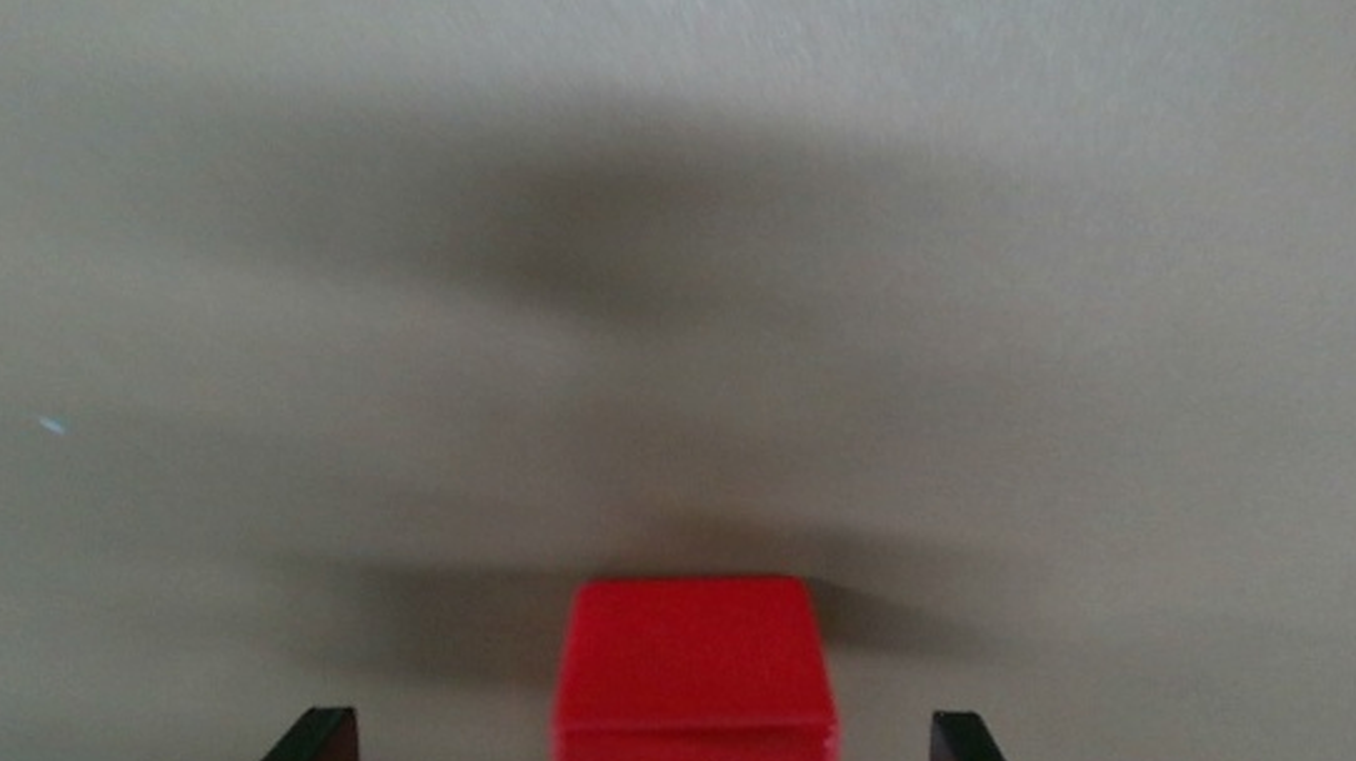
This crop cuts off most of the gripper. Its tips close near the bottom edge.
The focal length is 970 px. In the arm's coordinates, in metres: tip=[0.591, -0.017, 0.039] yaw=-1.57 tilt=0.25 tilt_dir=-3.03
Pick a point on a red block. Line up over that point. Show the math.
Red block: at (696, 729)
Where the gripper would land: (647, 733)
Offset right in the picture: about 0.008 m
Offset up in the picture: about 0.001 m
Picture right, in the arm's axes = (cos(yaw), sin(yaw)) = (cos(-1.57), sin(-1.57)) = (0.001, -1.000)
Picture up, in the arm's axes = (-sin(yaw), cos(yaw)) = (1.000, 0.001)
Move = offset right * picture right + offset up * picture up = 0.008 * (0.001, -1.000) + 0.001 * (1.000, 0.001) = (0.001, -0.008) m
Goal = tip + move = (0.591, -0.017) + (0.001, -0.008) = (0.592, -0.025) m
Length of the move = sqrt(0.001^2 + (-0.008)^2) = 0.008 m
Lined up before the move (within 0.02 m)? 0.008 < 0.02, so yes
